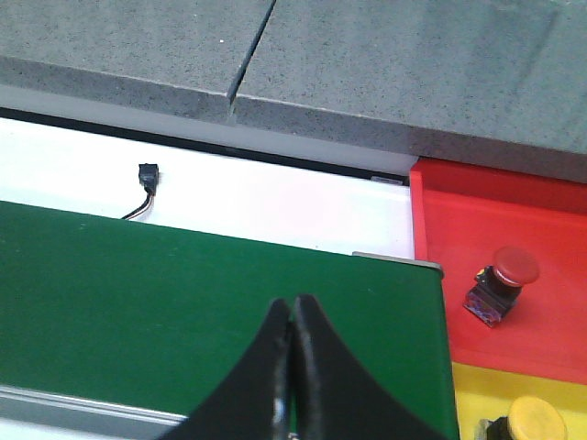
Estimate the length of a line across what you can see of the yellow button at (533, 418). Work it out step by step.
Physical span ≈ 3.7 cm
Edge pixels: (507, 418), (562, 418)
Span in pixels = 562 − 507 = 55 px
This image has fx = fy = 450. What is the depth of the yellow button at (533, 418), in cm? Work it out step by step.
Depth = focal length × physical span ÷ span in pixels = 450 × 3.7 ÷ 55 = 30.3 cm
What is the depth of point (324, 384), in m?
0.07
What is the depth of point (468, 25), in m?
0.66
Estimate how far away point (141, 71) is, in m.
0.50
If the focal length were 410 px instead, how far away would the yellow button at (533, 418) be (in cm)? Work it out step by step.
Depth = focal length × physical span ÷ span in pixels = 410 × 3.7 ÷ 55 = 27.6 cm
